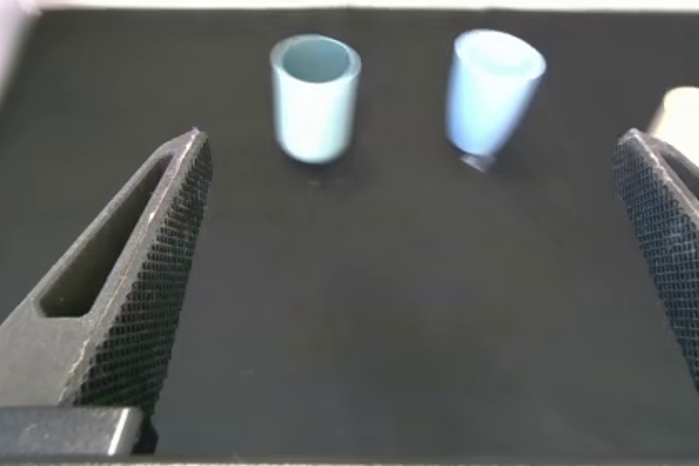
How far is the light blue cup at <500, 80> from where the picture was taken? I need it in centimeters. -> About 46.3 centimeters.
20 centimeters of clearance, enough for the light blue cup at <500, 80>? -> Yep.
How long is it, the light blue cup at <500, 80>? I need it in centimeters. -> Roughly 11.8 centimeters at its longest.
